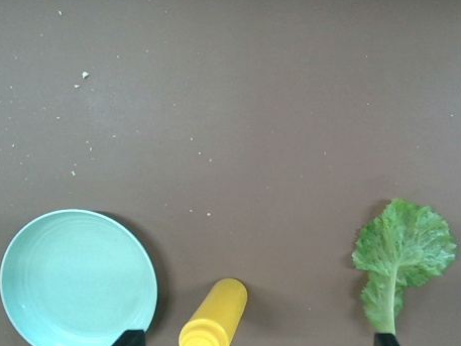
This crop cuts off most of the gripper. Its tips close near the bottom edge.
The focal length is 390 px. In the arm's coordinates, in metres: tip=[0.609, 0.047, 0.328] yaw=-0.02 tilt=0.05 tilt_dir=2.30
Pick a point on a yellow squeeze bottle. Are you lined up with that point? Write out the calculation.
Yellow squeeze bottle: at (207, 334)
Spot straight below the gripper: (287, 225)
Offset right in the picture: about -0.069 m
Offset up in the picture: about -0.077 m
Picture right, in the arm's axes = (cos(yaw), sin(yaw)) = (cos(-0.02), sin(-0.02)) = (1.000, -0.020)
Picture up, in the arm's axes = (-sin(yaw), cos(yaw)) = (0.020, 1.000)
Move = offset right * picture right + offset up * picture up = -0.069 * (1.000, -0.020) + (-0.077) * (0.020, 1.000) = (-0.071, -0.076) m
Goal = tip + move = (0.609, 0.047) + (-0.071, -0.076) = (0.538, -0.029) m
Length of the move = sqrt((-0.071)^2 + (-0.076)^2) = 0.104 m
Lined up (within 0.02 m)? 0.104 >= 0.02, so no
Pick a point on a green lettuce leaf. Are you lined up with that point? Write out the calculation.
Green lettuce leaf: at (406, 247)
Spot straight below the gripper: (287, 225)
Offset right in the picture: about 0.145 m
Offset up in the picture: about -0.025 m
Picture right, in the arm's axes = (cos(yaw), sin(yaw)) = (cos(-0.02), sin(-0.02)) = (1.000, -0.020)
Picture up, in the arm's axes = (-sin(yaw), cos(yaw)) = (0.020, 1.000)
Move = offset right * picture right + offset up * picture up = 0.145 * (1.000, -0.020) + (-0.025) * (0.020, 1.000) = (0.144, -0.028) m
Goal = tip + move = (0.609, 0.047) + (0.144, -0.028) = (0.753, 0.019) m
Length of the move = sqrt(0.144^2 + (-0.028)^2) = 0.147 m
Lined up (within 0.02 m)? 0.147 >= 0.02, so no
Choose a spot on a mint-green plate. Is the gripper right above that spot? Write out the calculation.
Mint-green plate: at (79, 280)
Spot straight below the gripper: (287, 225)
Offset right in the picture: about -0.270 m
Offset up in the picture: about -0.068 m
Picture right, in the arm's axes = (cos(yaw), sin(yaw)) = (cos(-0.02), sin(-0.02)) = (1.000, -0.020)
Picture up, in the arm's axes = (-sin(yaw), cos(yaw)) = (0.020, 1.000)
Move = offset right * picture right + offset up * picture up = -0.270 * (1.000, -0.020) + (-0.068) * (0.020, 1.000) = (-0.271, -0.063) m
Goal = tip + move = (0.609, 0.047) + (-0.271, -0.063) = (0.338, -0.016) m
Length of the move = sqrt((-0.271)^2 + (-0.063)^2) = 0.278 m
Lined up (within 0.02 m)? 0.278 >= 0.02, so no
